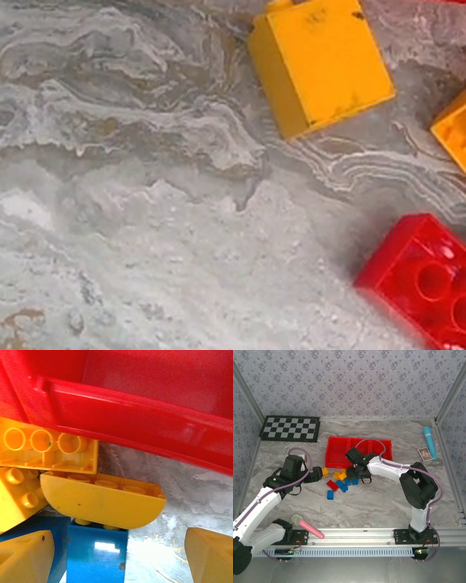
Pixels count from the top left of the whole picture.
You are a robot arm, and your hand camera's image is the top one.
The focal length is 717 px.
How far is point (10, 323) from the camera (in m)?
0.215
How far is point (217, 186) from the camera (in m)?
0.241
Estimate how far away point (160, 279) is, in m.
0.230
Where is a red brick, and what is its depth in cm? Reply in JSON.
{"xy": [457, 310], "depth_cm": 24.0}
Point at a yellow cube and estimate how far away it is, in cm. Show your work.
Location: (319, 61)
Opposite edges: (293, 1), (341, 119)
Apparent size = sqrt((341 - 293)^2 + (119 - 1)^2) = 127 px
Actual size ≈ 4.0 cm
Depth = focal length * actual size / apparent size = 717 * 4.0 / 127 = 22.6 cm
